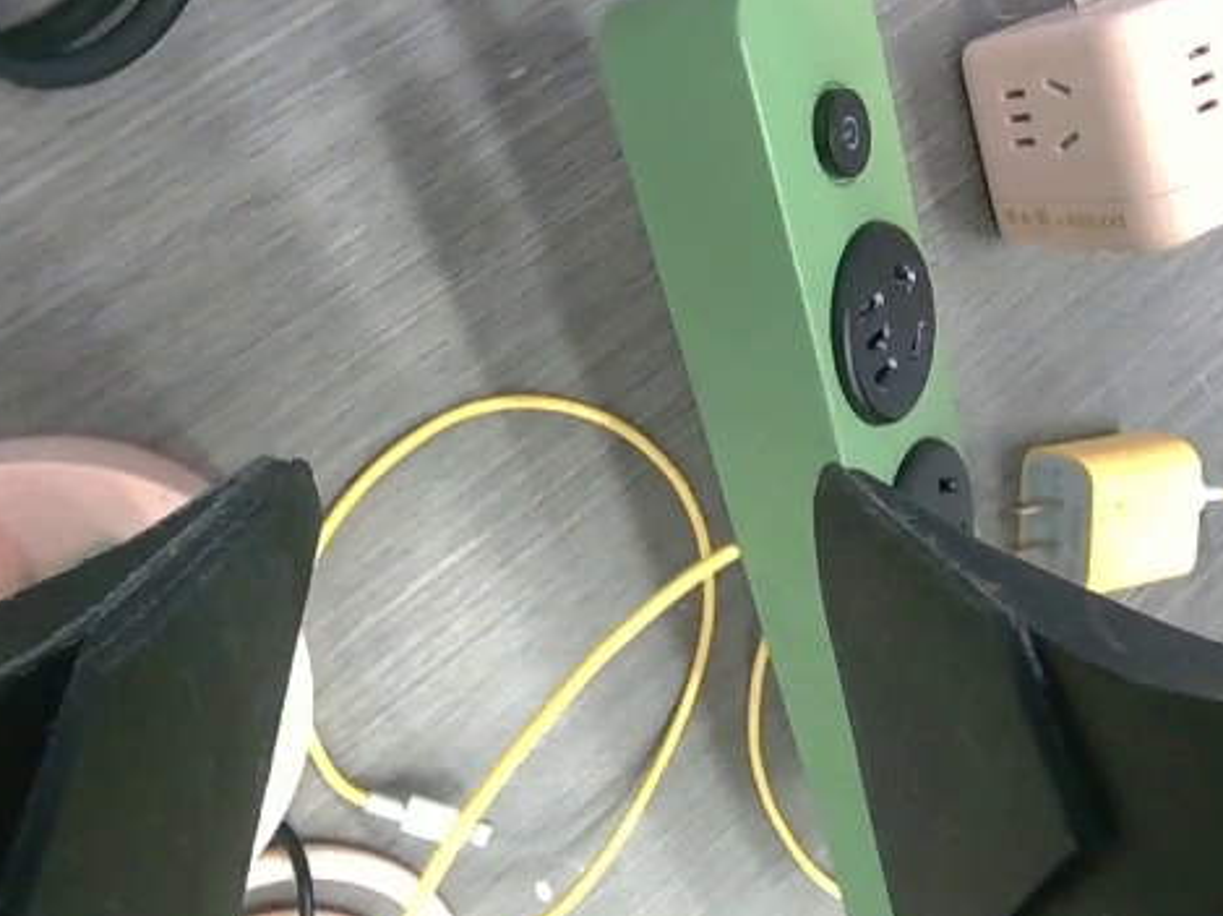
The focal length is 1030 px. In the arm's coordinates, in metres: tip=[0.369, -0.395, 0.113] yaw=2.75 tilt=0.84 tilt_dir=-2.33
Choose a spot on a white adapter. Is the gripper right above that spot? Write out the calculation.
White adapter: pixel (1138, 116)
Spot straight below the gripper: (417, 395)
Error right in the image ≈ 0.155 m
Error up in the image ≈ 0.063 m
Image right, in the arm's axes = (cos(yaw), sin(yaw)) = (cos(2.75), sin(2.75)) = (-0.924, 0.382)
Image up, in the arm's axes = (-sin(yaw), cos(yaw)) = (-0.382, -0.924)
Move = error right × image right + error up × image up = 0.155 × (-0.924, 0.382) + 0.063 × (-0.382, -0.924) = (-0.167, 0.001) m
Goal = tip + move = (0.369, -0.395) + (-0.167, 0.001) = (0.202, -0.394) m
Length of the move = √((-0.167)² + 0.001²) = 0.167 m
Lined up (within 0.02 m)? 0.167 ≥ 0.02, so no
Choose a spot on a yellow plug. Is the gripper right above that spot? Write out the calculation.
Yellow plug: pixel (1109, 504)
Spot straight below the gripper: (417, 395)
Error right in the image ≈ 0.188 m
Error up in the image ≈ -0.038 m
Image right, in the arm's axes = (cos(yaw), sin(yaw)) = (cos(2.75), sin(2.75)) = (-0.924, 0.382)
Image up, in the arm's axes = (-sin(yaw), cos(yaw)) = (-0.382, -0.924)
Move = error right × image right + error up × image up = 0.188 × (-0.924, 0.382) + (-0.038) × (-0.382, -0.924) = (-0.159, 0.107) m
Goal = tip + move = (0.369, -0.395) + (-0.159, 0.107) = (0.210, -0.288) m
Length of the move = √((-0.159)² + 0.107²) = 0.192 m
Lined up (within 0.02 m)? 0.192 ≥ 0.02, so no
